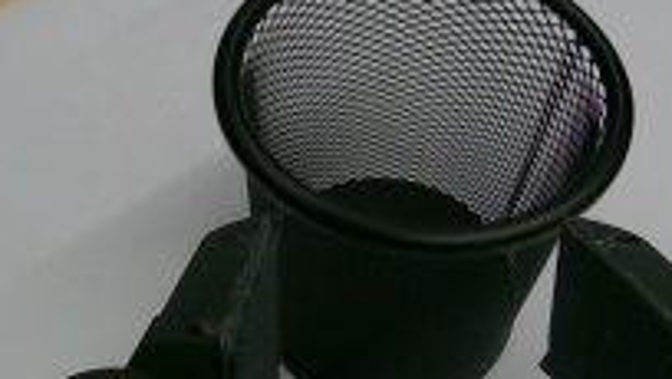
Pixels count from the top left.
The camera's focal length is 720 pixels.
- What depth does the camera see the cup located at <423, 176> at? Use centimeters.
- 24.4 cm
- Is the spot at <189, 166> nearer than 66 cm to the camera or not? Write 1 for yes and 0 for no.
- 1
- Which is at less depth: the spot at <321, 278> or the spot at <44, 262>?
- The spot at <321, 278>
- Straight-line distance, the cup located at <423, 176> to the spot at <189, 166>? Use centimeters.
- 8.6 cm
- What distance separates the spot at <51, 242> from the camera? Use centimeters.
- 24.4 cm
